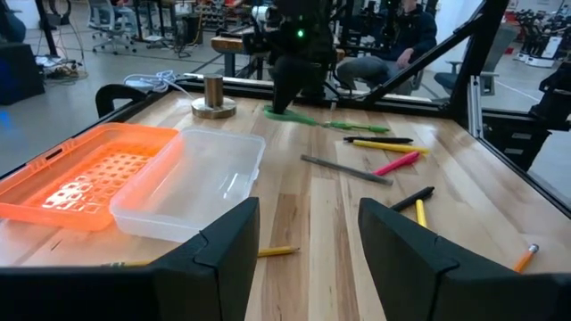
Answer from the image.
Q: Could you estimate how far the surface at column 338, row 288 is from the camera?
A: 27.0 centimeters
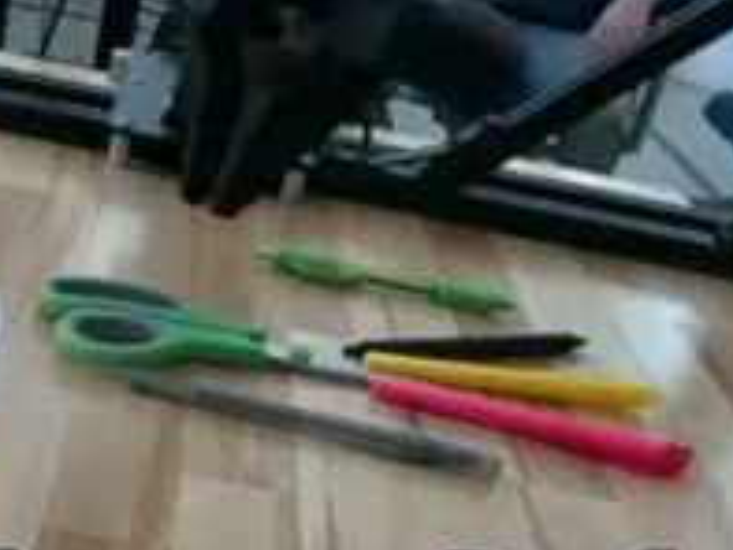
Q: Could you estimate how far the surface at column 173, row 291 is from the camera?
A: 57.3 centimeters
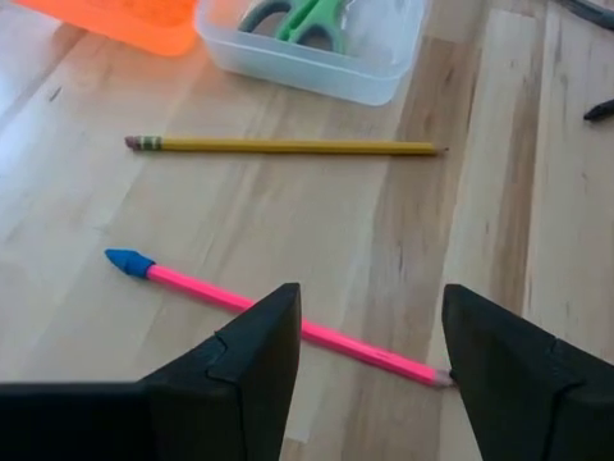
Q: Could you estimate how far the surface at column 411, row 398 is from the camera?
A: 18.6 centimeters
